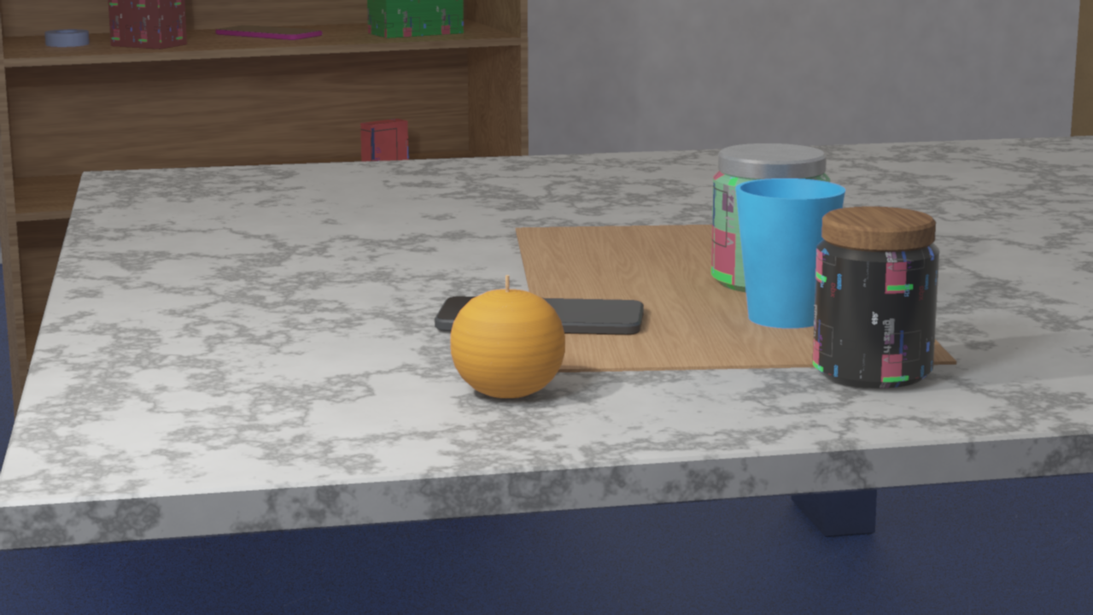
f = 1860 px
[INFO] the jar at 875,296 camera depth: 1.14 m.
[INFO] depth difference (the cup at 783,246 farther than the spot at pixel 529,421): 0.17 m.
[INFO] the spot at pixel 51,575 camera distance: 2.56 m.
[INFO] the spot at pixel 889,315 depth: 1.14 m.
[INFO] the spot at pixel 85,74 camera range: 2.94 m.
